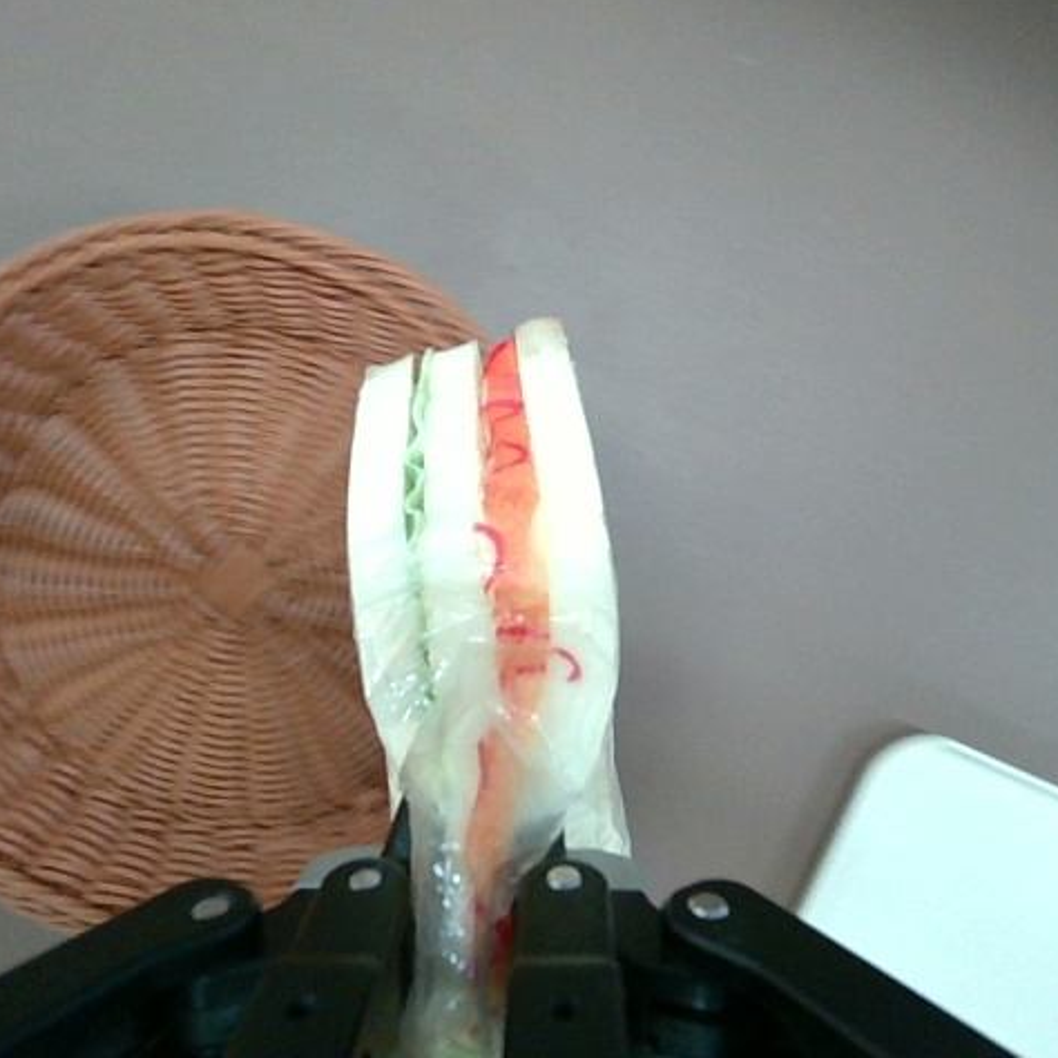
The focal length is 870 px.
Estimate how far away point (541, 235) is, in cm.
38.7
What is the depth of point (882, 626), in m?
0.410
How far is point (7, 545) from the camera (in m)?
0.369
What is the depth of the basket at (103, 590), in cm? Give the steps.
Actual size: about 28.3 cm
Opposite edges: (58, 928), (194, 215)
Apparent size = sqrt((194 - 58)^2 + (928 - 215)^2) = 726 px
Distance from the camera = focal length * actual size / apparent size = 870 * 28.3 / 726 = 33.9 cm
